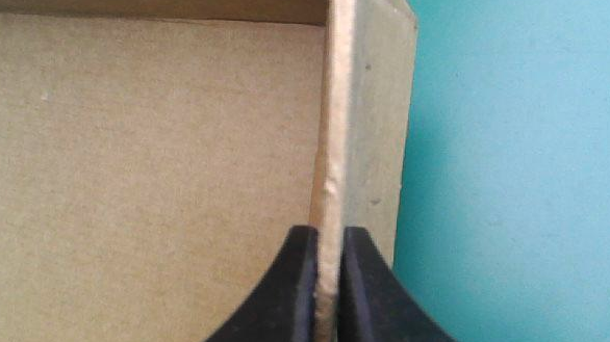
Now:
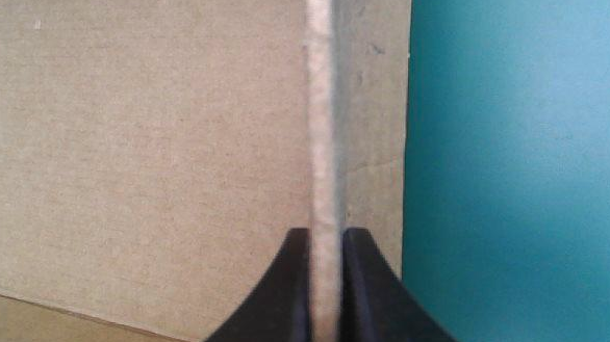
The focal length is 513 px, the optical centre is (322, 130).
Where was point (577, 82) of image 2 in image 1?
[494, 147]
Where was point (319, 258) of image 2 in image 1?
moved
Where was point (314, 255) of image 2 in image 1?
moved
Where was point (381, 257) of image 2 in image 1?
on the gripper
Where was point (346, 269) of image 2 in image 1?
on the gripper
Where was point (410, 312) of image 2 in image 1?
on the gripper
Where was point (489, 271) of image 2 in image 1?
hidden
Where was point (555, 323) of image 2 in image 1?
out of view
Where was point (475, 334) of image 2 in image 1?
out of view
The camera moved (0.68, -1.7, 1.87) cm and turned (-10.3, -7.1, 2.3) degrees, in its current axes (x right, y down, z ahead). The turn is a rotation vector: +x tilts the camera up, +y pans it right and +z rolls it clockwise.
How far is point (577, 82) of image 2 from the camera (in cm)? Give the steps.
Match in image 1: (494, 147)
Lens distortion: small
Without the rotation = (494, 147) rotated by (10.3, 7.1, -2.3) degrees = (570, 44)
Parallax in y = 44 - 82 = -38 px
Pixels from centre = 44 - 130 = -86 px
Depth = (focal length * move down - pixels from centre * move ahead) / parallax = (513 * (-1.7) - (-86) * 1.87) / (-38) = (-872.1 - (-160.82)) / (-38) = -711.28 / (-38) = 18.7 cm
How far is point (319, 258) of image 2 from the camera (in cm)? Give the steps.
Match in image 1: it moved, so can't triangulate
Depth: about 9.7 cm
